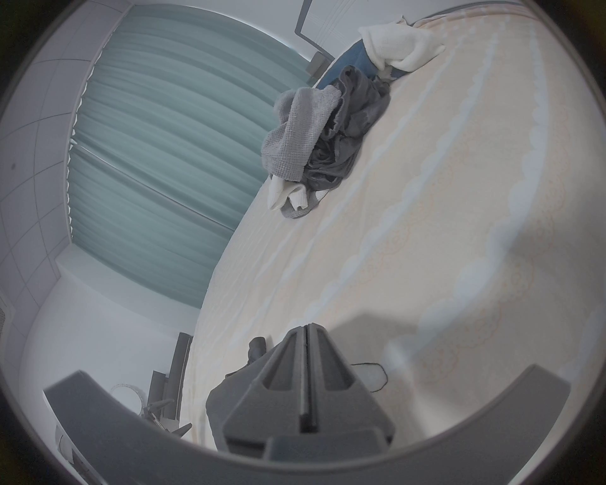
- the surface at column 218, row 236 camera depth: 1.65 metres
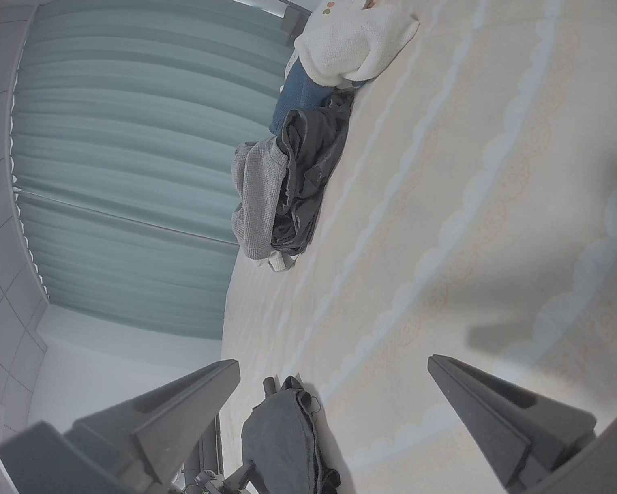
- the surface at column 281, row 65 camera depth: 1.12 metres
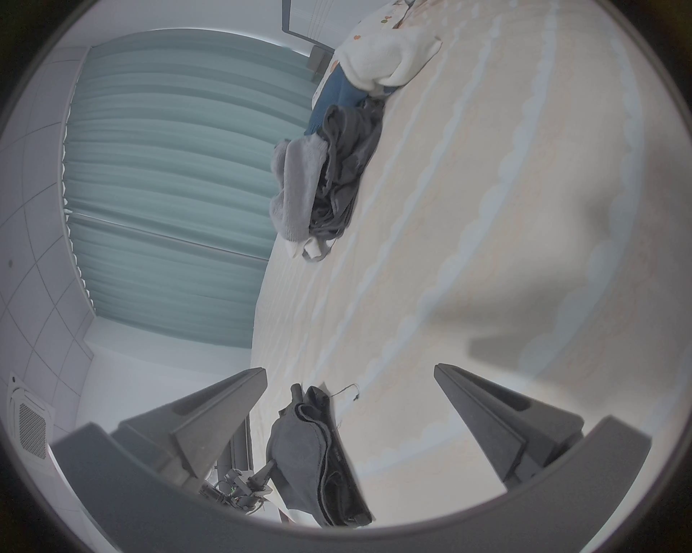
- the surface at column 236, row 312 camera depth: 2.02 metres
